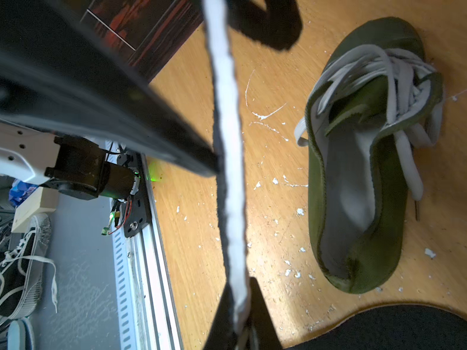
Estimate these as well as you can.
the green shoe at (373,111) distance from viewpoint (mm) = 176
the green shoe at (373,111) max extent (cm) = 25.5
